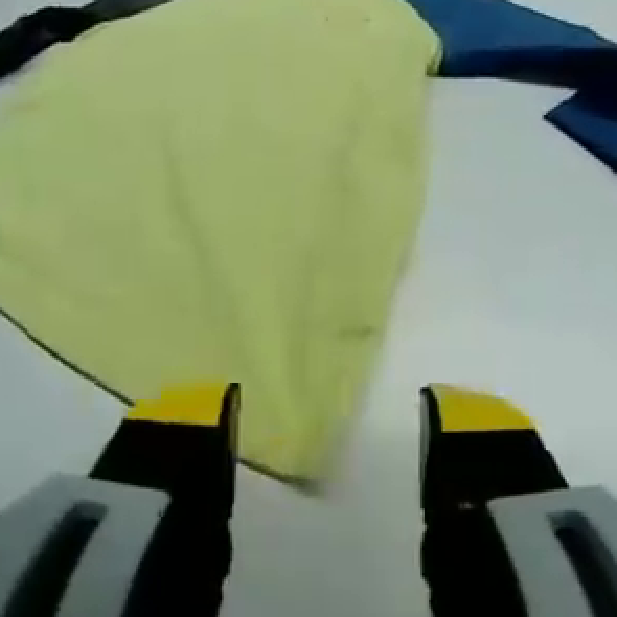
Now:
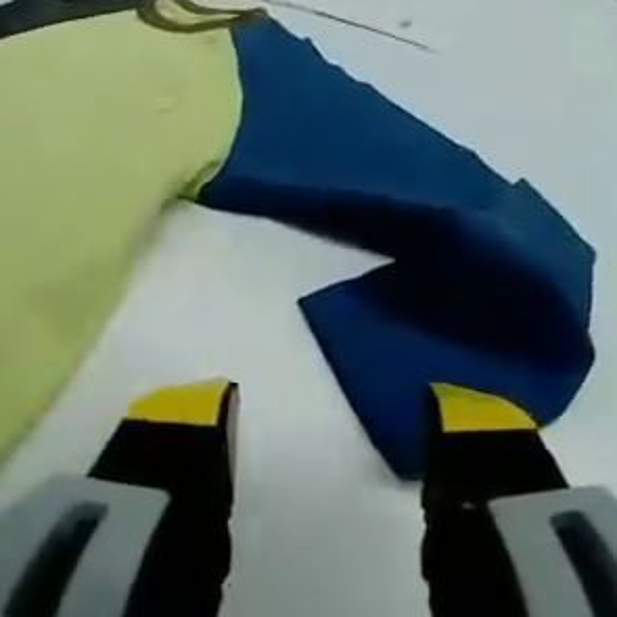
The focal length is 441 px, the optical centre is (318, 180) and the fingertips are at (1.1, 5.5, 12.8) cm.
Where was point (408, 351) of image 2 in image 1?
[616, 131]
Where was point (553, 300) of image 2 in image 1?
out of view
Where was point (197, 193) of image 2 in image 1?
[437, 71]
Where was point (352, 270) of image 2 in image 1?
[560, 97]
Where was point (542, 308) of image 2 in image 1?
out of view
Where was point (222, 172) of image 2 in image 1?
[445, 54]
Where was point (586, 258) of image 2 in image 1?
out of view
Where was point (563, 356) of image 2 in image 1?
out of view
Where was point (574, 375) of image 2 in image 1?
out of view
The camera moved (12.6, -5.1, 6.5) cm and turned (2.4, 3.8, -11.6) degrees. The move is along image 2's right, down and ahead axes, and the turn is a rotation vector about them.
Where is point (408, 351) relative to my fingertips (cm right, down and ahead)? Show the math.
In image 1: (616, 131)
Lens distortion: too large to triangulate
Estimated depth ≈ 15.9 cm
Right of the camera ≈ 3.5 cm
Down from the camera ≈ 6.6 cm
Offset = (right, down, depth) - fingertips = (3.5, 6.6, 15.9) - (1.1, 5.5, 12.8) = (2.4, 1.1, 3.1) cm
Between the fingers? no
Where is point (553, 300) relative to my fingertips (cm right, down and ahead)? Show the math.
In image 1: out of view, so can't triangulate
Estimated depth ≈ 14.5 cm
Right of the camera ≈ 8.8 cm
Down from the camera ≈ 4.5 cm
Offset = (right, down, depth) - fingertips = (8.8, 4.5, 14.5) - (1.1, 5.5, 12.8) = (7.7, -1.0, 1.7) cm
Between the fingers? no
